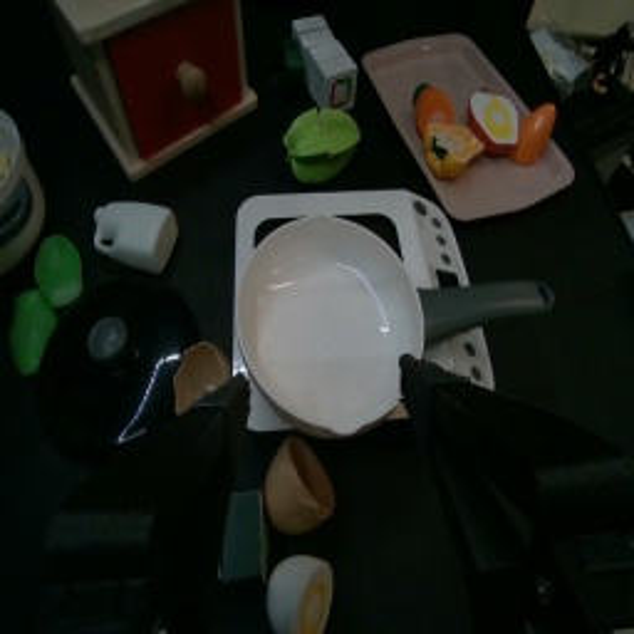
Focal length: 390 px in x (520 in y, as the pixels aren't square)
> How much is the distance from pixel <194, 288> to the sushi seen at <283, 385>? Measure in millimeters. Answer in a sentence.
I'd need a view that shows the sushi, and this one doesn't.
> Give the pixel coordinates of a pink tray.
<451, 68>
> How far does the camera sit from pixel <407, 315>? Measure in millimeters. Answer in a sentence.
It's 286 millimetres away.
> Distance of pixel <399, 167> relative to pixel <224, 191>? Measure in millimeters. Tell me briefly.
Somewhere around 198 millimetres.
